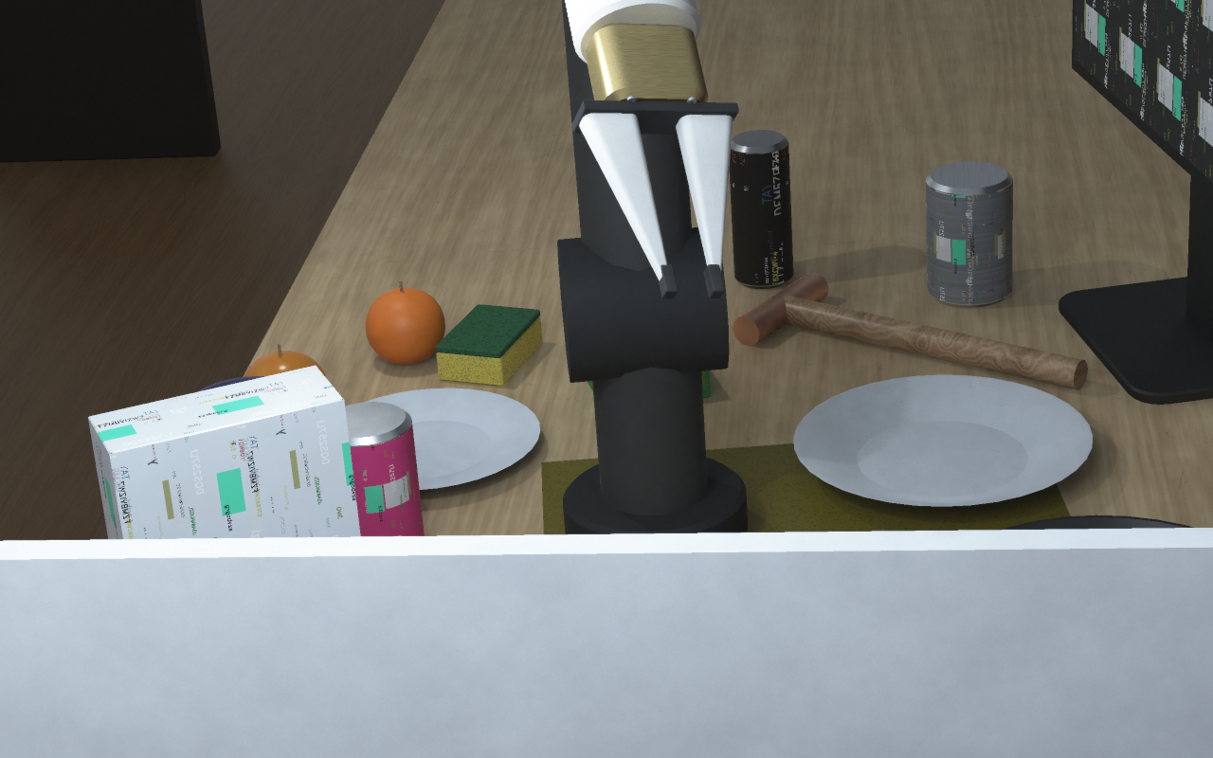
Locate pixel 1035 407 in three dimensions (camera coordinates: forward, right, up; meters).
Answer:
(1.969, 0.333, -0.022)

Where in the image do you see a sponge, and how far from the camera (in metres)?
(489, 345), 2.108 metres

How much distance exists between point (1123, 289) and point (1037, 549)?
3.265 feet

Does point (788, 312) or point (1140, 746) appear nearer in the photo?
point (1140, 746)

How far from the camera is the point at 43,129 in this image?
196.89 inches

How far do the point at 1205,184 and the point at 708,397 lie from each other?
0.43m

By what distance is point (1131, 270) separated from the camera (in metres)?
2.25

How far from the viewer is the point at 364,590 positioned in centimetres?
127.6

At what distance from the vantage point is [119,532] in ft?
5.13

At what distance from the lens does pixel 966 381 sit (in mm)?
2011

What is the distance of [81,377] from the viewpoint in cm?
405.9

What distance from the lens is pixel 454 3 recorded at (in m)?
3.15

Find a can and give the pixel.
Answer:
[761,208]

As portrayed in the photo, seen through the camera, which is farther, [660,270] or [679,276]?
[679,276]

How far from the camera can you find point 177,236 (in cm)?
460.6

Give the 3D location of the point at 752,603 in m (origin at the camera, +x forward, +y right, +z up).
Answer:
(1.257, 0.073, -0.111)

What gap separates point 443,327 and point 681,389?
0.43 m

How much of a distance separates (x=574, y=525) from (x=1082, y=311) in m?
0.56
